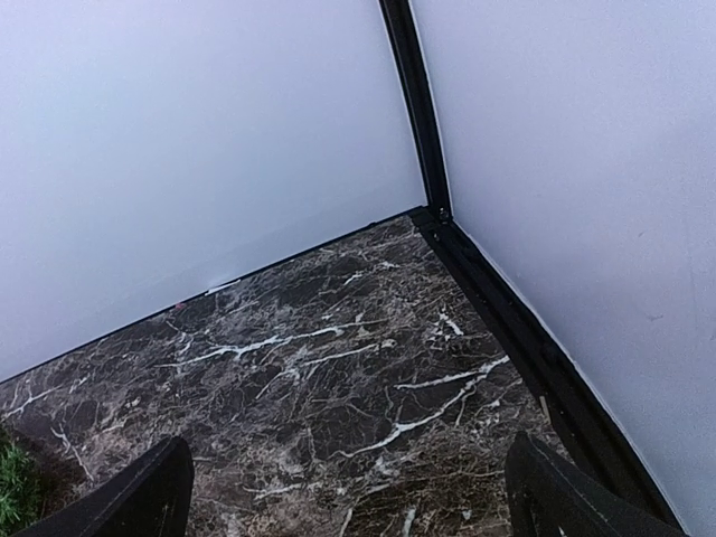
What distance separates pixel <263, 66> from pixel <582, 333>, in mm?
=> It's about 486 millimeters.
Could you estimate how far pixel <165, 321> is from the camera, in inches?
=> Depth: 22.0 inches.
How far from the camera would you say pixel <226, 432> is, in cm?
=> Looks like 37.7 centimeters.
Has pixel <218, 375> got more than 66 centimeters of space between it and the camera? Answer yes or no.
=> no
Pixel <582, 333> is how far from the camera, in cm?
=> The depth is 32.9 centimeters.
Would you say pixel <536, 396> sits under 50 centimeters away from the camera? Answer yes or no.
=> yes
